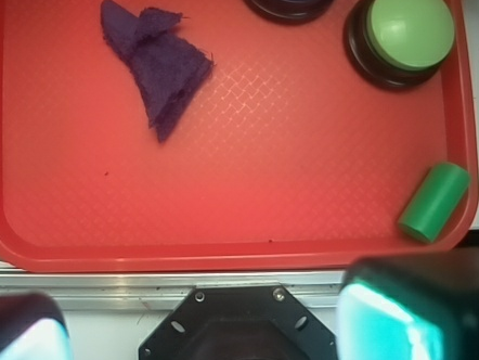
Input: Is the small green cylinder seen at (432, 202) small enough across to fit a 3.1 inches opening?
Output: yes
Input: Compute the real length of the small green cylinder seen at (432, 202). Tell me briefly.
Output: Looks like 3 inches.
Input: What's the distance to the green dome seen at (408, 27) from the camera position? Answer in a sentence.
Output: It's 11 inches away.
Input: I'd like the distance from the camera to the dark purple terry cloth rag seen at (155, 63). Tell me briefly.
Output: 11 inches from the camera.
